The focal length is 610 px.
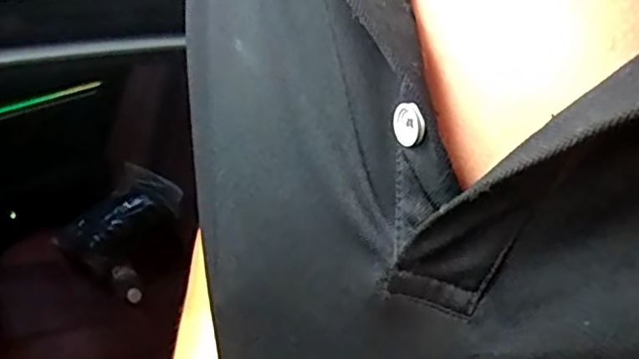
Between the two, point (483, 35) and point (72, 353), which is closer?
point (483, 35)

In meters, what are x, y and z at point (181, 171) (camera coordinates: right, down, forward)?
(-0.434, -0.025, 1.924)

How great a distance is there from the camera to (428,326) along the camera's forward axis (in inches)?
6.79

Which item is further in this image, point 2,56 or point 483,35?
point 2,56

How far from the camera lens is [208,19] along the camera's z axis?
26.3 centimetres

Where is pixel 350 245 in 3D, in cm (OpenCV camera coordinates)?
(0.9, 2.0, 18.2)

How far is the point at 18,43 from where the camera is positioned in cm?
43.2

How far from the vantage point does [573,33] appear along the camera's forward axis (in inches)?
5.96

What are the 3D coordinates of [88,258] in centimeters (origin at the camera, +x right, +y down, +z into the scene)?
(-59.2, 20.2, 156.9)

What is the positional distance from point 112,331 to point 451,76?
54.54 inches

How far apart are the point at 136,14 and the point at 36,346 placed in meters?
1.096

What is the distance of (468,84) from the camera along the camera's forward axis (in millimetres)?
168

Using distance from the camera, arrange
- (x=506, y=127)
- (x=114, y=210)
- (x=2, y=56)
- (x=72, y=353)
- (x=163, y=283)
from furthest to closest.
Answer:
1. (x=114, y=210)
2. (x=163, y=283)
3. (x=72, y=353)
4. (x=2, y=56)
5. (x=506, y=127)

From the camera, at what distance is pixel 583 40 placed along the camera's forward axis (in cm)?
15.0

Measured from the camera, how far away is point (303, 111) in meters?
0.198

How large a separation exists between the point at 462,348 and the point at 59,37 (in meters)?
0.390

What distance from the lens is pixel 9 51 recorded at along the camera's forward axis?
0.431 m

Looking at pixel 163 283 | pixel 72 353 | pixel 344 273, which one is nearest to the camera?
pixel 344 273

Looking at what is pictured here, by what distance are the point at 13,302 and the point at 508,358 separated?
4.846 ft

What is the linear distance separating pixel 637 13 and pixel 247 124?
13.1 centimetres

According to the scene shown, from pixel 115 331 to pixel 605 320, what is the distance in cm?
140.3

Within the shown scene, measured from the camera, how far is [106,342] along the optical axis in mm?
1389

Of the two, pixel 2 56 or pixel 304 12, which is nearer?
pixel 304 12
